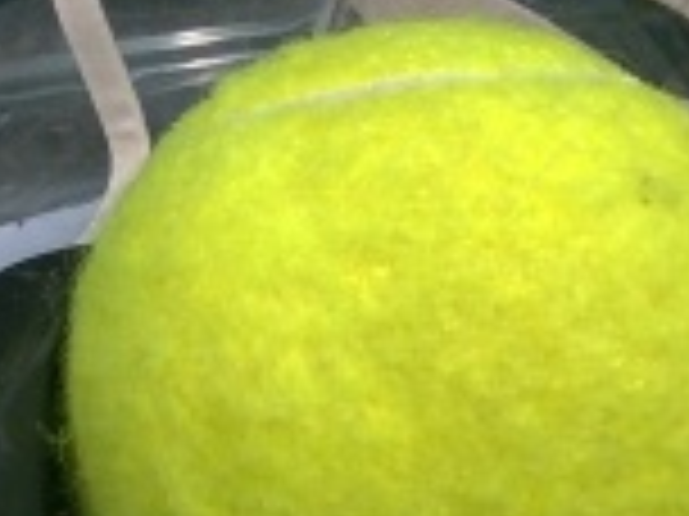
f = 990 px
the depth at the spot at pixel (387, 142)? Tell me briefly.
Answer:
The spot at pixel (387, 142) sits about 2.8 inches away.
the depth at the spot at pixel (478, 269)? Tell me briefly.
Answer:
The spot at pixel (478, 269) sits about 2.6 inches away.
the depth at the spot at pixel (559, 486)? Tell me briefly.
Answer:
The spot at pixel (559, 486) sits about 2.6 inches away.
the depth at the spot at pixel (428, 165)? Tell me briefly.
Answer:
The spot at pixel (428, 165) sits about 2.8 inches away.
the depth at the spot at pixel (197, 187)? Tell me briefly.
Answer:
The spot at pixel (197, 187) sits about 3.0 inches away.
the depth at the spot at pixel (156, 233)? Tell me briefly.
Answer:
The spot at pixel (156, 233) sits about 3.0 inches away.
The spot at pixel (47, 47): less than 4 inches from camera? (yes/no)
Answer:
No.
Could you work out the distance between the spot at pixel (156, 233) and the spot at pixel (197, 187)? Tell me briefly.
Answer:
0.2 inches
